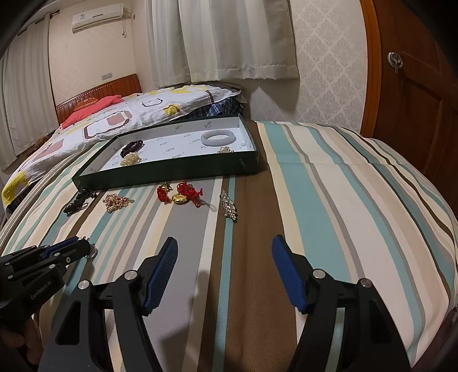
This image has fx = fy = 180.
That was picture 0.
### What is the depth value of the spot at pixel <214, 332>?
3.8 in.

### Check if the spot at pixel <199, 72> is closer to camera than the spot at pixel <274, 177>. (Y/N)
N.

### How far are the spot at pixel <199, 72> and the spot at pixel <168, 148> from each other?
40.5 in.

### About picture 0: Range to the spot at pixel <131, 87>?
80.3 in.

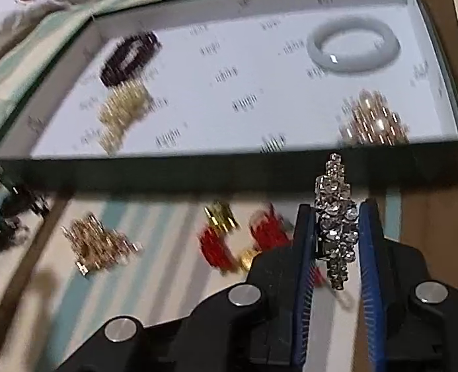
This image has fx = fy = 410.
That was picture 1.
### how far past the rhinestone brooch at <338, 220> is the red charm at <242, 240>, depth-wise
3.5 in.

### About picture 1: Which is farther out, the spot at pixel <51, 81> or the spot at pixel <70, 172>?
The spot at pixel <51, 81>.

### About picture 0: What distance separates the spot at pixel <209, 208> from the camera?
7.8 in.

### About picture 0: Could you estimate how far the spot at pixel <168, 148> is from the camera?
13.5 in.

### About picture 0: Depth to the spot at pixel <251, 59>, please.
28.4 in.

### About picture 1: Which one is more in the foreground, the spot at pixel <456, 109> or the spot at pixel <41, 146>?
The spot at pixel <456, 109>.

